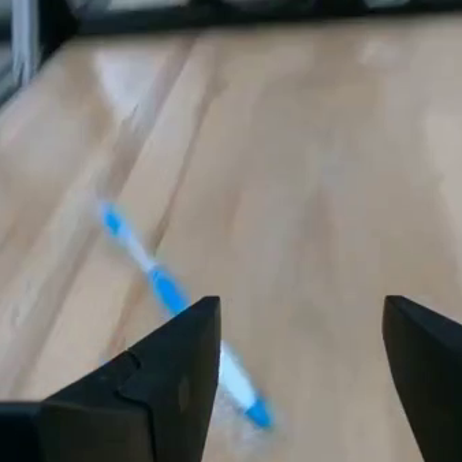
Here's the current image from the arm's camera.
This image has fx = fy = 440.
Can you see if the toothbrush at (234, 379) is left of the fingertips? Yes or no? yes
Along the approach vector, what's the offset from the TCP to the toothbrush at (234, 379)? 8.5cm
